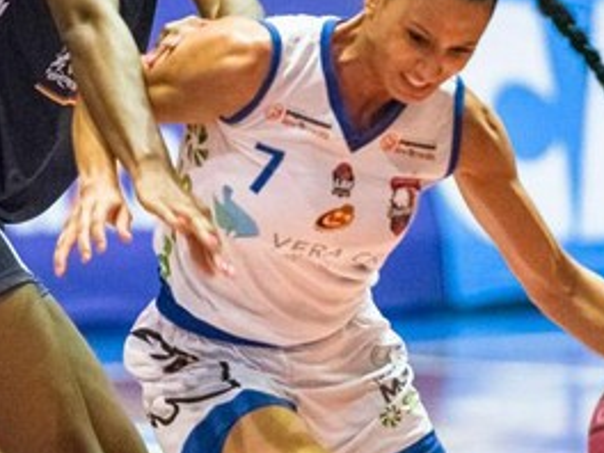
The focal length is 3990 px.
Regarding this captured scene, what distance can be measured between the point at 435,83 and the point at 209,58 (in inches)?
19.4

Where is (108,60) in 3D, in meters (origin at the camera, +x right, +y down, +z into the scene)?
(-0.36, -0.31, 7.37)

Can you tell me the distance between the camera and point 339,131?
7.95 meters

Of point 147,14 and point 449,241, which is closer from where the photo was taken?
point 147,14

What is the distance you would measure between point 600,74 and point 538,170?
37.7 ft

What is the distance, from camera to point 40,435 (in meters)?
7.62

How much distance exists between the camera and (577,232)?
19964mm

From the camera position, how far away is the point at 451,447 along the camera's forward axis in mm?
14726

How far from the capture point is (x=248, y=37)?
7950 mm

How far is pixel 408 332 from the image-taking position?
63.1 ft

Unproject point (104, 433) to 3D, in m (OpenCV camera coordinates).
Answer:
(-0.40, 0.41, 8.00)

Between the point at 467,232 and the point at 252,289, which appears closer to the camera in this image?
the point at 252,289

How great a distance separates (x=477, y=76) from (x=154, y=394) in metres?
11.7

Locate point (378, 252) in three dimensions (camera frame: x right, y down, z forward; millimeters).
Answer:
(155, 53, 8080)

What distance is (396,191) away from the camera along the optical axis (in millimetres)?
8026

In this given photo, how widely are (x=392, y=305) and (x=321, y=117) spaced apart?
11955 millimetres

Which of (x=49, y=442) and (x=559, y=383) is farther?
(x=559, y=383)

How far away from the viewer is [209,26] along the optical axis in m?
7.98

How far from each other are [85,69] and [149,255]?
38.6 feet

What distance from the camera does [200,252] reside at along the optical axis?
7046 mm

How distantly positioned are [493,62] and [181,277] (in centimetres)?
1164
